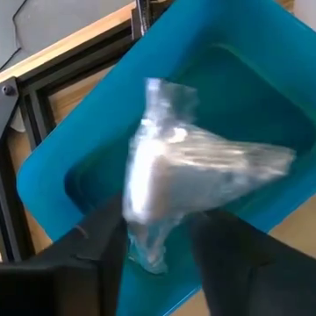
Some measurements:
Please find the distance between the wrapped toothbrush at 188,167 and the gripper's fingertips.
~28 millimetres
